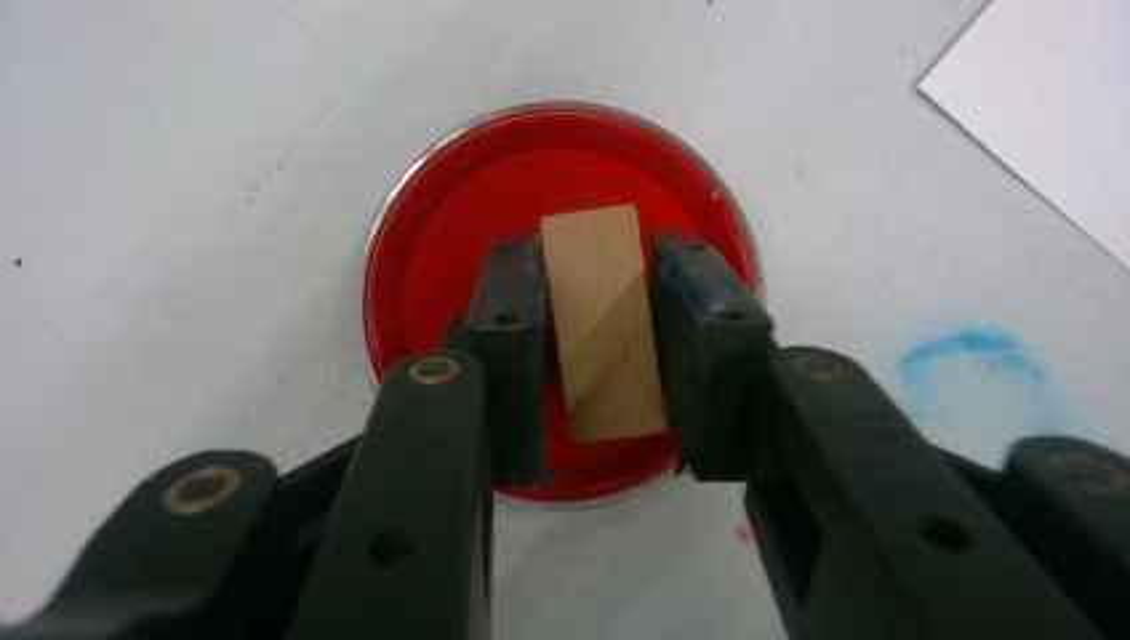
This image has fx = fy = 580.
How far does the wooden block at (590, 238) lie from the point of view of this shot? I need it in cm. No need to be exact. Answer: 9 cm
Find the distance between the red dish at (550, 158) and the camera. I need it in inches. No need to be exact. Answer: 5 in
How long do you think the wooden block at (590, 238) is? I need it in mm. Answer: 36 mm
